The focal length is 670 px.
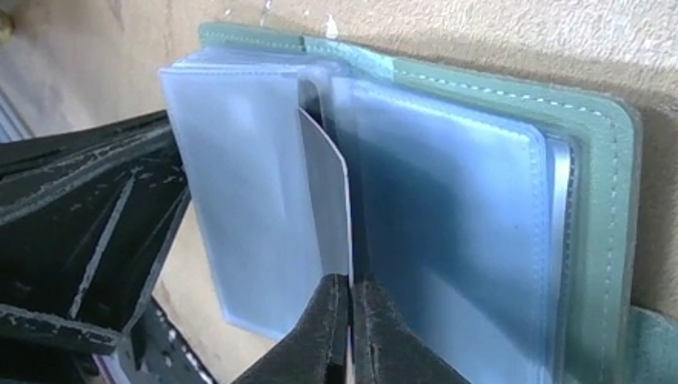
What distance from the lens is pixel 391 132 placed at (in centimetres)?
15.4

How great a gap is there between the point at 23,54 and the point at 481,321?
0.400m

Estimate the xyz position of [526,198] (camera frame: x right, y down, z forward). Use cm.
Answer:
(3.6, 0.1, 12.7)

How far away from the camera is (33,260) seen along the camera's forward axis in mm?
200

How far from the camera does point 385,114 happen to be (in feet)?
0.505

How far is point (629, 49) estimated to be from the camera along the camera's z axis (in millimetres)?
110

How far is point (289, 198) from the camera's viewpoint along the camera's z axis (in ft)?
0.616

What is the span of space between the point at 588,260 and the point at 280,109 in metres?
0.090

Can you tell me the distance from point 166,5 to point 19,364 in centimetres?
13.3

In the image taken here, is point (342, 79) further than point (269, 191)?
No

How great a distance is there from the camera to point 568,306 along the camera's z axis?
0.129m

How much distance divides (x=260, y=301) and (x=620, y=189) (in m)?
0.126

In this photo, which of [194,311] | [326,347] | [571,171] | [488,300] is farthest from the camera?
[194,311]

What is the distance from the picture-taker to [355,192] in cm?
17.1

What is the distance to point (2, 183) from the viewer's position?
19.4 cm

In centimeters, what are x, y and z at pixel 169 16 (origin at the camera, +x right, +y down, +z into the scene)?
(-6.1, -6.4, 24.7)

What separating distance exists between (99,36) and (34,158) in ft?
0.422

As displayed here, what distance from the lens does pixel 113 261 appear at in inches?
8.66

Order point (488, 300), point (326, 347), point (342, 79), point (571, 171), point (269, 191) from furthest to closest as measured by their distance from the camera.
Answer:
point (269, 191)
point (342, 79)
point (488, 300)
point (571, 171)
point (326, 347)

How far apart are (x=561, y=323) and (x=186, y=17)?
0.168 meters

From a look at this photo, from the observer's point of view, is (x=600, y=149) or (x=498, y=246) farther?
(x=498, y=246)

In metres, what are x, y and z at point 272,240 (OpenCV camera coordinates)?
(-0.019, 0.014, 0.199)

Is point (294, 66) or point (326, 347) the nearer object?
point (326, 347)
